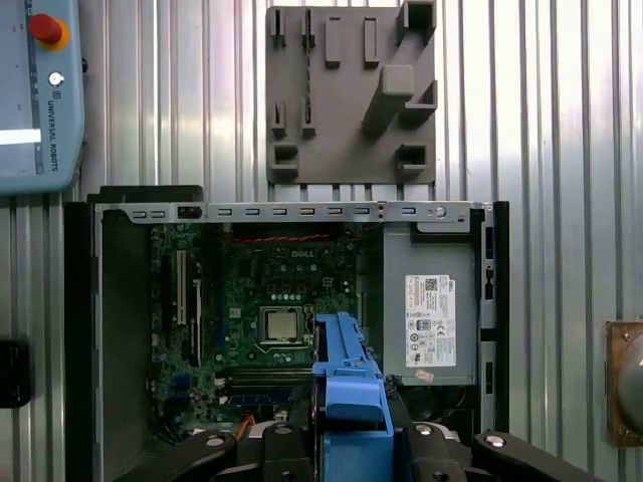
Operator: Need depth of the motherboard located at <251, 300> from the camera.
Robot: 47.0 centimeters
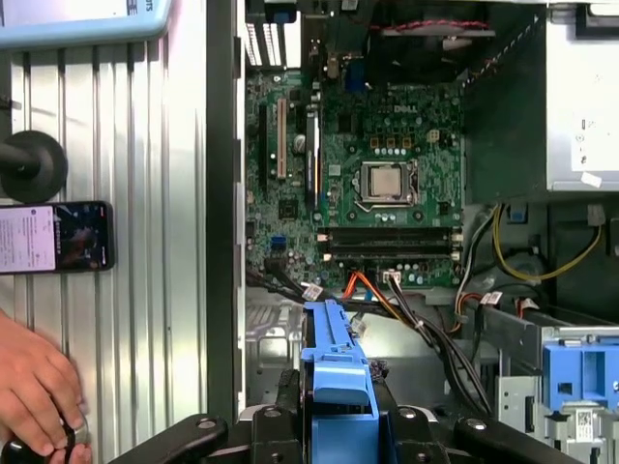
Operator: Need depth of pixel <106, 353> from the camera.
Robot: 44.0 centimeters
